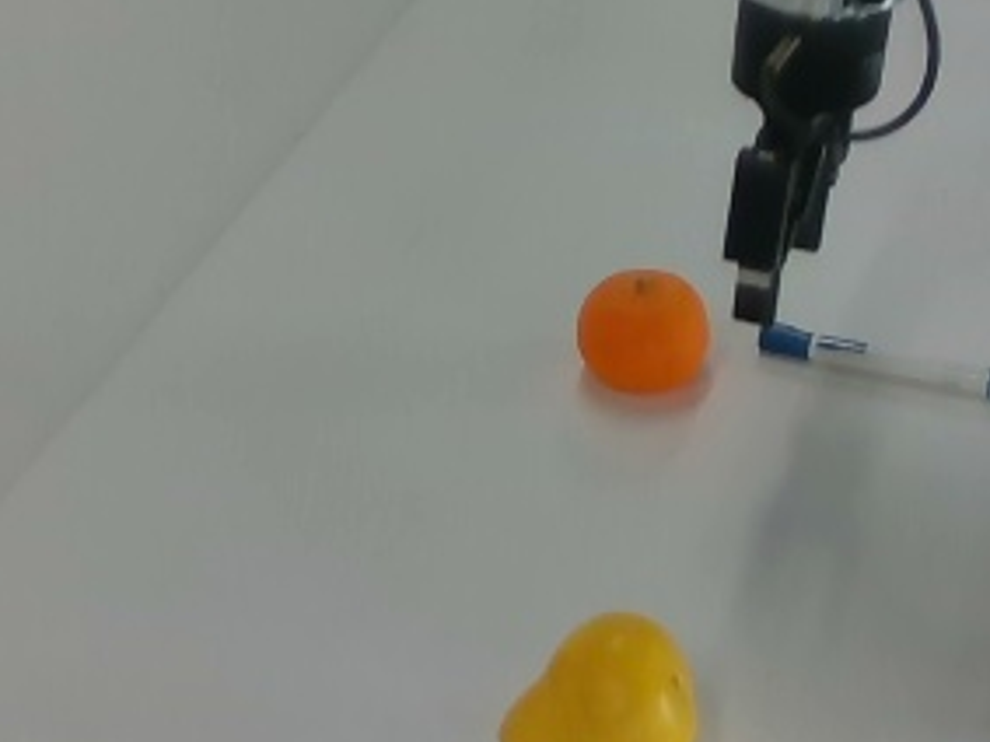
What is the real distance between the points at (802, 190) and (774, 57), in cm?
7.2
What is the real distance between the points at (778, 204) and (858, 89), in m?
0.070
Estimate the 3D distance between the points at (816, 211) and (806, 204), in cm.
9.2
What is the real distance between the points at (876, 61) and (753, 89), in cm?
6.0
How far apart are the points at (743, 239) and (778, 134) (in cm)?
5.6
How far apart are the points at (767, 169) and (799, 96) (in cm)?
4.1
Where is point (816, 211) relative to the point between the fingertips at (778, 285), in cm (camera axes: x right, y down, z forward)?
2.4, -4.0, 1.8
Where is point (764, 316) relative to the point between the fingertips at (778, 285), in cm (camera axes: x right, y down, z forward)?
-1.5, 1.8, -4.8
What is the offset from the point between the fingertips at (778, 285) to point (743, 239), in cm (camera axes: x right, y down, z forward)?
-2.8, -2.0, -6.5
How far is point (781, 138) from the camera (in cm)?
104.4
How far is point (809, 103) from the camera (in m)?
1.031
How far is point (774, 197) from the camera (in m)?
1.025
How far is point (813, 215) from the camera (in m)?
1.148
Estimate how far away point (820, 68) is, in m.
1.022
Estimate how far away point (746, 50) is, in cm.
104.0
